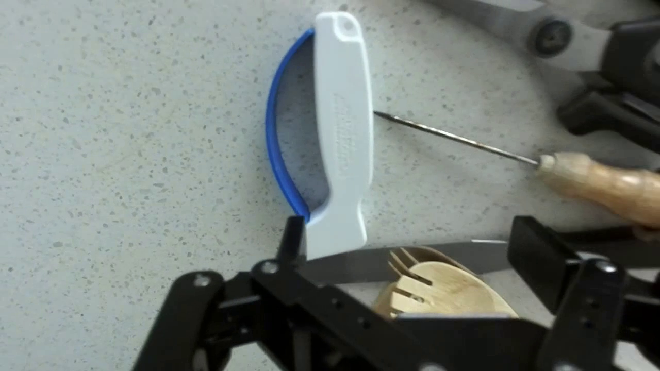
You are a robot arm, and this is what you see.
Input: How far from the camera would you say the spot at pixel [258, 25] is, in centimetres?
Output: 20.2 centimetres
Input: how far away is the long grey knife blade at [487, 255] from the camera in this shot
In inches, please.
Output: 9.7 inches
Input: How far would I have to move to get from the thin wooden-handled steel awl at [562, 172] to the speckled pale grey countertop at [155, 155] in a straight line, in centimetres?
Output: 23.4 centimetres
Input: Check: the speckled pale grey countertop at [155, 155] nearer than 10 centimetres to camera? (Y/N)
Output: N
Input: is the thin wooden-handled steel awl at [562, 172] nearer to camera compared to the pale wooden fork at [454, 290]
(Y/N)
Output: Y
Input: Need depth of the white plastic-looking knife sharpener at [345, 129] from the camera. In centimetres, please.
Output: 20.4 centimetres
